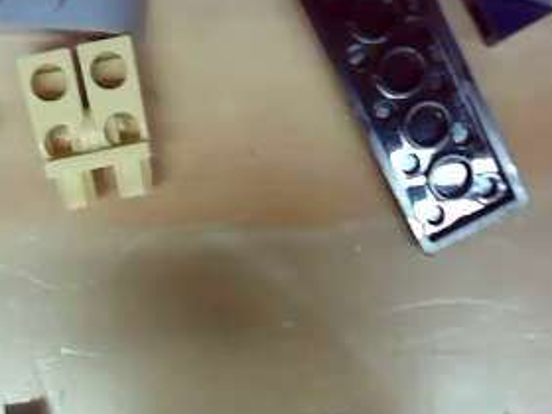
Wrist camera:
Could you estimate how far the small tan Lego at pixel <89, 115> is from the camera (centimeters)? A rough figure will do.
about 13 centimeters
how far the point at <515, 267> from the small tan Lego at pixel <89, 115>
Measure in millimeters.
about 91 millimeters
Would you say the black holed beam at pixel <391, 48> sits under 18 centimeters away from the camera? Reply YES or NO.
YES
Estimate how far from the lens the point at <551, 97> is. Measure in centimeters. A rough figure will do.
about 15 centimeters
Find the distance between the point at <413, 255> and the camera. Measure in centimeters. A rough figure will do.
about 14 centimeters
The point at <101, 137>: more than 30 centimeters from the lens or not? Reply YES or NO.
NO
